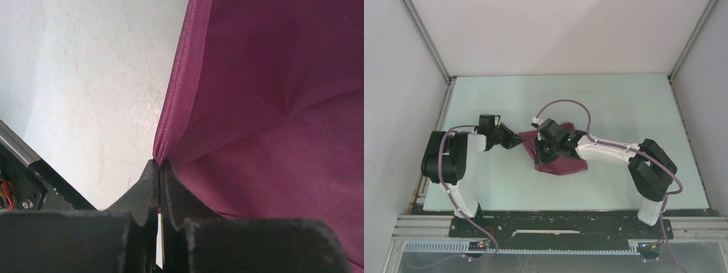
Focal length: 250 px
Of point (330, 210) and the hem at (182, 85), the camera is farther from point (330, 210).
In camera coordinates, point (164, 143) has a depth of 132 mm.
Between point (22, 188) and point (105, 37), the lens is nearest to point (105, 37).
